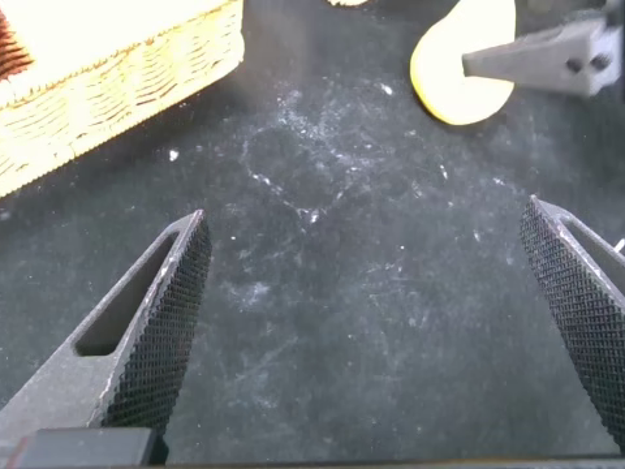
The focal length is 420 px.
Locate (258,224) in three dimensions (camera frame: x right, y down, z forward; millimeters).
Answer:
(-32, -6, 251)

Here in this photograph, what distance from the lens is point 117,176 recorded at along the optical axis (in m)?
0.244

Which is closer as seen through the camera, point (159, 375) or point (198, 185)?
point (159, 375)

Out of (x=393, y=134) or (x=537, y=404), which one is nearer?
(x=537, y=404)

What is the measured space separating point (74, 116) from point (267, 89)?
0.118m

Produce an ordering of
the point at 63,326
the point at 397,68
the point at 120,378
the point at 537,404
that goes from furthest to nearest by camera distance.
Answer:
the point at 397,68, the point at 537,404, the point at 63,326, the point at 120,378

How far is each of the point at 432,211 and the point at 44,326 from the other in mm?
231

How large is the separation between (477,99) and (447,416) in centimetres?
20.0

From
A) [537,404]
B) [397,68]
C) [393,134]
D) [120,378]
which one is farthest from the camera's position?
[397,68]

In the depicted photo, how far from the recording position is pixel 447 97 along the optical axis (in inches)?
10.89

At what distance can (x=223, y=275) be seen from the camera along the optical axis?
0.781 feet

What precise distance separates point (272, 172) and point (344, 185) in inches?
1.83

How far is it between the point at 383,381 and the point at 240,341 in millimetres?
84

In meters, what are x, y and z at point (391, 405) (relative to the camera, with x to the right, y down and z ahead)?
(0.044, 0.096, 0.234)

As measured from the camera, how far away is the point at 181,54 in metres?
0.237

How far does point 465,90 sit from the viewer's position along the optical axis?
271 millimetres

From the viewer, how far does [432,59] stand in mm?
274

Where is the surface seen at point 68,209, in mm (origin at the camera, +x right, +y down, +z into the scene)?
(-132, -14, 232)

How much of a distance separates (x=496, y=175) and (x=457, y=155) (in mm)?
32

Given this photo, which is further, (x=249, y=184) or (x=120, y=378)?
(x=249, y=184)

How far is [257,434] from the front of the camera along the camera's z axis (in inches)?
8.50

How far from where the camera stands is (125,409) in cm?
7.6

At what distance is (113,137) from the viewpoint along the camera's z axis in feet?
0.820
